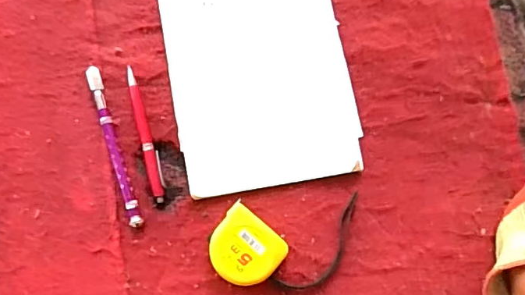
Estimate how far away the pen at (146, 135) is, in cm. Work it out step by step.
Edge pixels: (130, 66), (161, 205)
True span parallel to the image plane: about 14.5 cm
Span in the image = sqrt((161 - 130)^2 + (205 - 66)^2) = 142 px
Focal length: about 490 px
Distance from the camera = focal length * true span / span in the image = 490 * 14.5 / 142 = 50.0 cm
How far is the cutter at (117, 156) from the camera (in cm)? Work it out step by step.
Edge pixels: (90, 66), (138, 229)
True span parallel to the image plane: about 17.2 cm
Span in the image = sqrt((138 - 90)^2 + (229 - 66)^2) = 170 px
Distance from the camera = focal length * true span / span in the image = 490 * 17.2 / 170 = 49.6 cm
